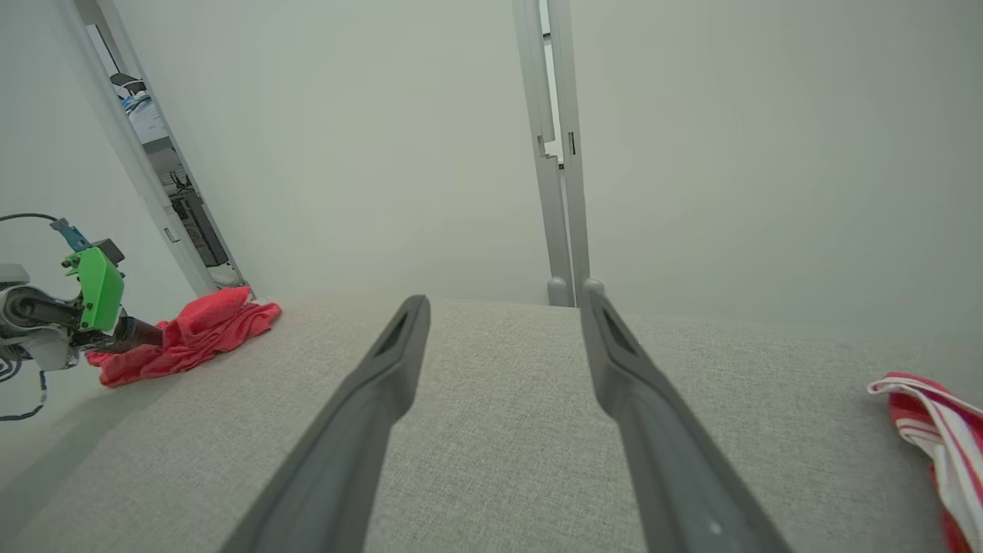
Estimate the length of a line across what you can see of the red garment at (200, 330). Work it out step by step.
Actual size ≈ 20.0 cm
Opposite edges: (100, 381), (256, 303)
Size in pixels = √((256 − 100)² + (381 − 303)²) = 174 px
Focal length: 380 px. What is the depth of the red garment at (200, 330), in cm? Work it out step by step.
Distance from the camera = focal length × actual size / size in pixels = 380 × 20.0 / 174 = 43.7 cm
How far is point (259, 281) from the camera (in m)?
1.147
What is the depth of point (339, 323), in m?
0.449
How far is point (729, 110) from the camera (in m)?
0.506
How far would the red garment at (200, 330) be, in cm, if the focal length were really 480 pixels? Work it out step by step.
Distance from the camera = focal length × actual size / size in pixels = 480 × 20.0 / 174 = 55.2 cm
